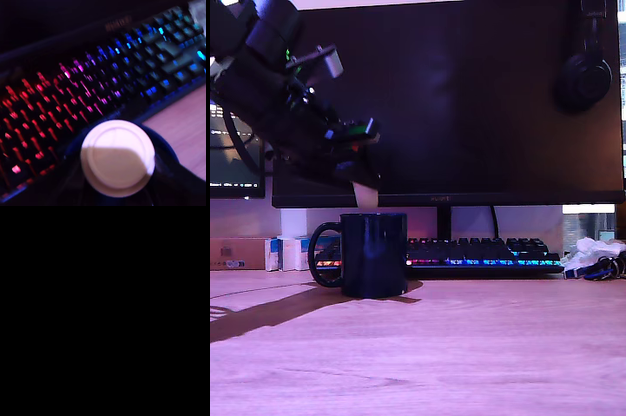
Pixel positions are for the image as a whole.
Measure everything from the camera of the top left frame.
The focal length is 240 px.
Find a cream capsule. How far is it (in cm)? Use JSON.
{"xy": [118, 156], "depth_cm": 11.5}
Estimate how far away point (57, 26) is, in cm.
20.2
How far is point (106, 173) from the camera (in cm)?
11.1
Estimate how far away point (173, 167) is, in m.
0.10
